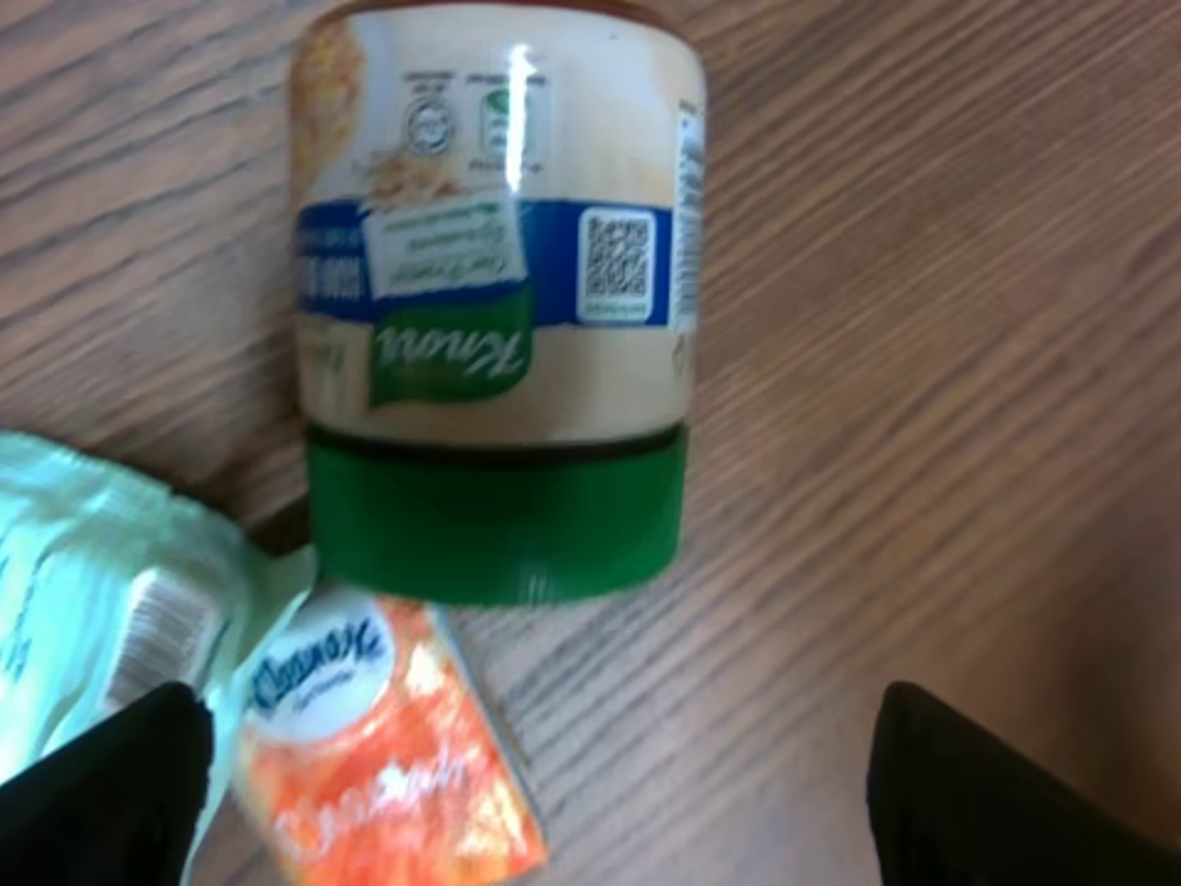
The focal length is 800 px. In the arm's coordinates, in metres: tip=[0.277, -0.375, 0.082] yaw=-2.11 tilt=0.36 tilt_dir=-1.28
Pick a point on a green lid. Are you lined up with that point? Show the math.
Green lid: at (463, 530)
Spot straight below the gripper: (427, 522)
Offset right in the picture ≈ -0.003 m
Offset up in the picture ≈ 0.018 m
Picture right, in the arm's axes = (cos(yaw), sin(yaw)) = (cos(-2.11), sin(-2.11)) = (-0.513, -0.858)
Picture up, in the arm's axes = (-sin(yaw), cos(yaw)) = (0.858, -0.513)
Move = offset right * picture right + offset up * picture up = -0.003 * (-0.513, -0.858) + 0.018 * (0.858, -0.513) = (0.017, -0.007) m
Target = tip + move = (0.277, -0.375) + (0.017, -0.007) = (0.294, -0.382) m
Length of the move = sqrt(0.017^2 + (-0.007)^2) = 0.018 m
Lined up (within 0.02 m)? 0.018 < 0.02, so yes
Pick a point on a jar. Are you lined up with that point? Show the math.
Jar: at (503, 119)
Spot straight below the gripper: (427, 522)
Offset right in the picture ≈ 0.002 m
Offset up in the picture ≈ 0.073 m
Picture right, in the arm's axes = (cos(yaw), sin(yaw)) = (cos(-2.11), sin(-2.11)) = (-0.513, -0.858)
Picture up, in the arm's axes = (-sin(yaw), cos(yaw)) = (0.858, -0.513)
Move = offset right * picture right + offset up * picture up = 0.002 * (-0.513, -0.858) + 0.073 * (0.858, -0.513) = (0.062, -0.039) m
Target = tip + move = (0.277, -0.375) + (0.062, -0.039) = (0.339, -0.414) m
Length of the move = sqrt(0.062^2 + (-0.039)^2) = 0.073 m
Lined up (within 0.02 m)? 0.073 >= 0.02, so no
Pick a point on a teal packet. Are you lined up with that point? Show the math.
Teal packet: at (47, 589)
Spot straight below the gripper: (427, 522)
Offset right in the picture ≈ -0.071 m
Offset up in the picture ≈ -0.002 m
Picture right, in the arm's axes = (cos(yaw), sin(yaw)) = (cos(-2.11), sin(-2.11)) = (-0.513, -0.858)
Picture up, in the arm's axes = (-sin(yaw), cos(yaw)) = (0.858, -0.513)
Move = offset right * picture right + offset up * picture up = -0.071 * (-0.513, -0.858) + (-0.002) * (0.858, -0.513) = (0.035, 0.062) m
Target = tip + move = (0.277, -0.375) + (0.035, 0.062) = (0.312, -0.313) m
Length of the move = sqrt(0.035^2 + 0.062^2) = 0.071 m
Lined up (within 0.02 m)? 0.071 >= 0.02, so no
